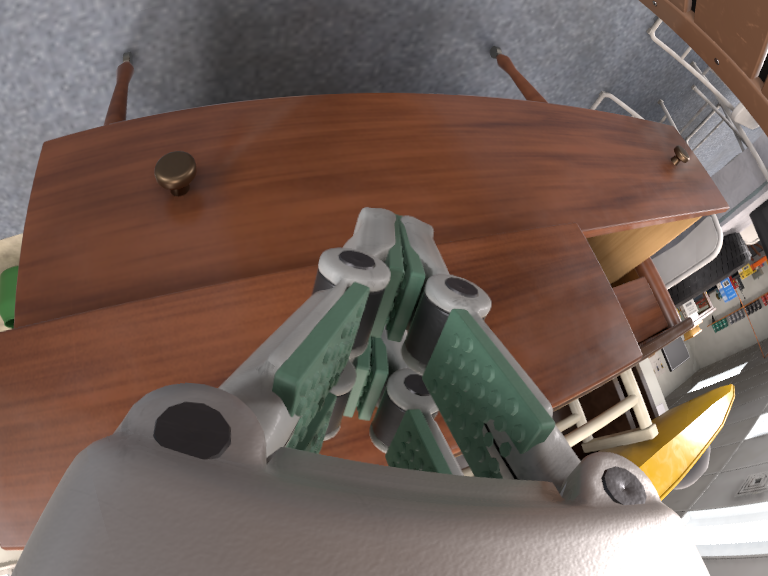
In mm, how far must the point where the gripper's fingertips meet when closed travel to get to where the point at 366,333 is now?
41

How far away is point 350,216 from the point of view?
28.0 cm

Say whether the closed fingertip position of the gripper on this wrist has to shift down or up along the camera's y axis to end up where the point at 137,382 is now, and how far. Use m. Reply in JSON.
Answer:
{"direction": "down", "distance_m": 0.041}

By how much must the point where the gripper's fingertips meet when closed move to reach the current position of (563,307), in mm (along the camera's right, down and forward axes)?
(120, 9, 114)

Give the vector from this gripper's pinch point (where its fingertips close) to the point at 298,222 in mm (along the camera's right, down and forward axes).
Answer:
(-57, -49, 138)

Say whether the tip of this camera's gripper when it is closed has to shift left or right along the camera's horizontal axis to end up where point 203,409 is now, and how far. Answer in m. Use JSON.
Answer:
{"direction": "left", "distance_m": 0.017}

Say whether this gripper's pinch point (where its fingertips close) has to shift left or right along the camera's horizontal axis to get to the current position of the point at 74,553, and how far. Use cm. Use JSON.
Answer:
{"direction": "left", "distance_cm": 2.1}

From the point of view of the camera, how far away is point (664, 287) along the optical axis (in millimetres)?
699

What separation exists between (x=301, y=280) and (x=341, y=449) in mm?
89

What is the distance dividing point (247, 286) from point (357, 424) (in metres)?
0.09

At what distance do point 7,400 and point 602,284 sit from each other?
38.2cm

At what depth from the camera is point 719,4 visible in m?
0.15

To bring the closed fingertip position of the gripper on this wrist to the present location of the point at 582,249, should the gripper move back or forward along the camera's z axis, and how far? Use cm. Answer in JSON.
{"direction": "forward", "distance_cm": 14.4}

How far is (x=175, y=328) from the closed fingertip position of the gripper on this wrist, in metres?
0.11

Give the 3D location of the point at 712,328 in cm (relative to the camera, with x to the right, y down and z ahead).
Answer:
(713.9, 88.0, 656.5)

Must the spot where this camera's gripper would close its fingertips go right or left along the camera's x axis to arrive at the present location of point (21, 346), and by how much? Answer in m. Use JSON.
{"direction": "left", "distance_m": 0.189}

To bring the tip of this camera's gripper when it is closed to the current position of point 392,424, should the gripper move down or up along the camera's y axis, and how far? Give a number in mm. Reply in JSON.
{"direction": "down", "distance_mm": 32}

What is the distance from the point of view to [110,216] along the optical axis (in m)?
0.23

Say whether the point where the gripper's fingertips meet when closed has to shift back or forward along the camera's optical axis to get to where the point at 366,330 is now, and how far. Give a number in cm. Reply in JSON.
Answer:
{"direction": "back", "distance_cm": 4.1}

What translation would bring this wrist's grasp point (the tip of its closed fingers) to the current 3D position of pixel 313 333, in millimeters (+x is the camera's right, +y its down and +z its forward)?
(-9, 3, -69)
